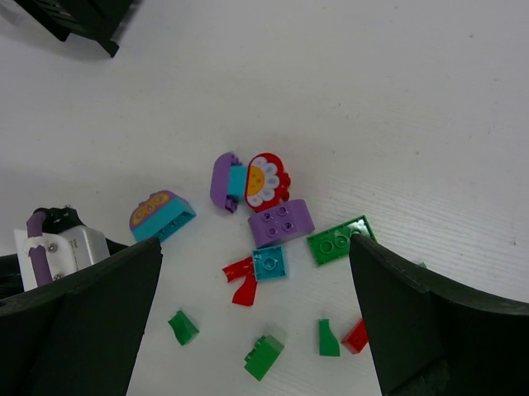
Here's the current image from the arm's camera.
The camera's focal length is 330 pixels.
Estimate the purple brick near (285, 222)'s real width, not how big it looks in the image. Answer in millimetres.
Something like 35 mm.
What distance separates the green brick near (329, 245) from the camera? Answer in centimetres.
Roughly 33.2 cm.
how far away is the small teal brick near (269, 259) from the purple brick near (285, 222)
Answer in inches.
Around 1.8 in.
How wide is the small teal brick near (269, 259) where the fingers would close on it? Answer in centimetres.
Around 3.2 cm across.
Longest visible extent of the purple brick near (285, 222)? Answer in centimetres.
Around 6.0 cm, longest side.
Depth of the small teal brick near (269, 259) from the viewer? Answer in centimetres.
Maybe 33.2 cm.
